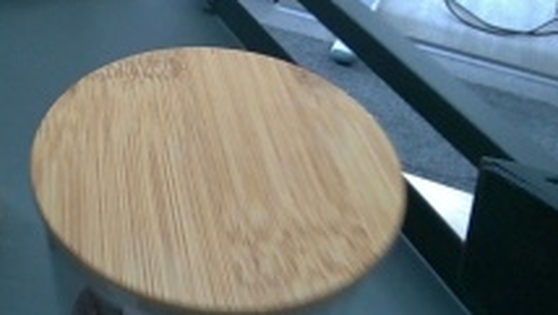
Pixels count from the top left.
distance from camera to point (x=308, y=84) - 123 mm
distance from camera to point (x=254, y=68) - 124 mm
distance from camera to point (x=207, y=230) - 89 mm
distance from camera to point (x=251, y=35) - 284 mm
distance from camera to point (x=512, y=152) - 171 mm
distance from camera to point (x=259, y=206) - 95 mm
